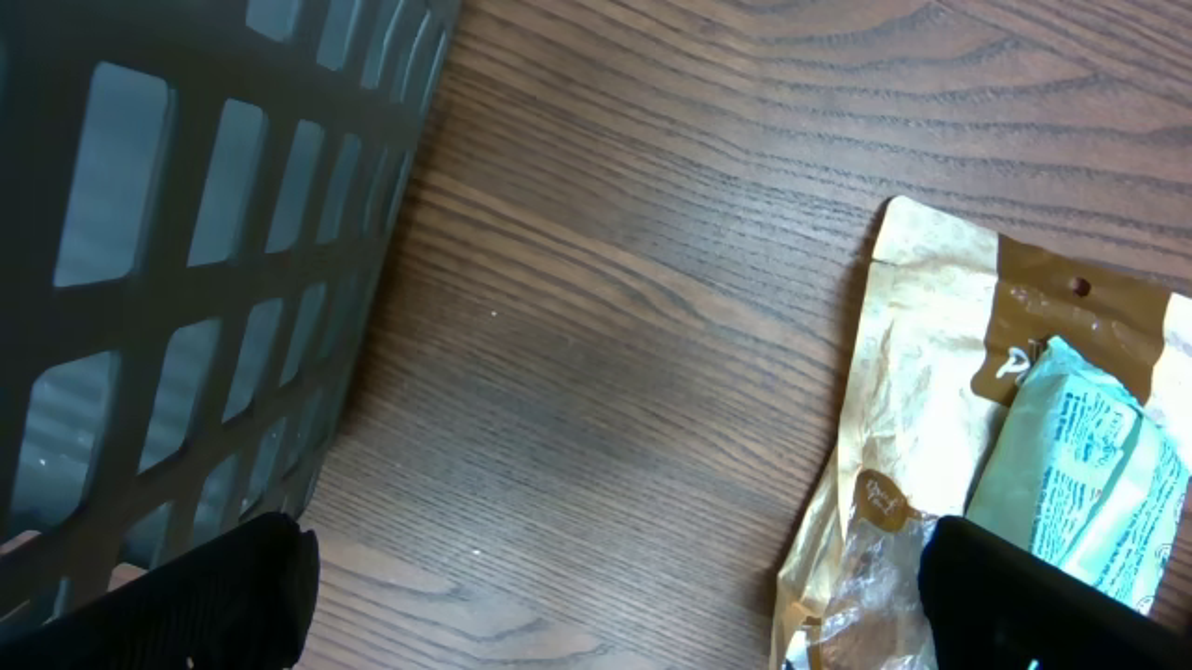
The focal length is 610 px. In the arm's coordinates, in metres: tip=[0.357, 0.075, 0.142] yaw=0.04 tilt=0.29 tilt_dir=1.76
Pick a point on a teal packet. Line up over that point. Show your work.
Teal packet: at (1083, 484)
Where the gripper would land: (612, 359)
Error right in the picture ≈ 0.154 m
Error up in the picture ≈ -0.029 m
Picture right, in the arm's axes = (cos(yaw), sin(yaw)) = (cos(0.04), sin(0.04)) = (0.999, 0.040)
Picture up, in the arm's axes = (-sin(yaw), cos(yaw)) = (-0.040, 0.999)
Move = error right · picture right + error up · picture up = 0.154 · (0.999, 0.040) + (-0.029) · (-0.040, 0.999) = (0.155, -0.023) m
New position = tip + move = (0.357, 0.075) + (0.155, -0.023) = (0.512, 0.052) m
Distance to move = √(0.155² + (-0.023)²) = 0.157 m
Lined up before moving (within 0.02 m)? 0.157 ≥ 0.02, so no
